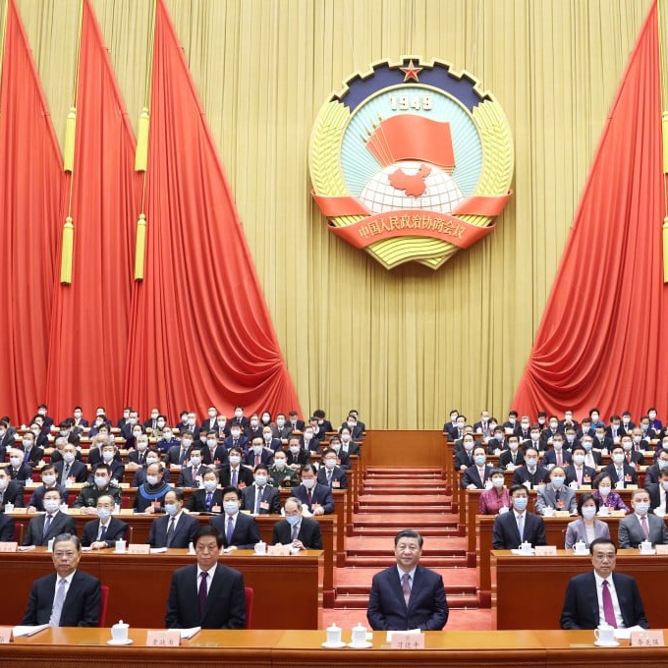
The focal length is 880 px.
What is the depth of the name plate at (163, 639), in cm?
337.3
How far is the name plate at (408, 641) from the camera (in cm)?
336.7
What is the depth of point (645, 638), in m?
3.373
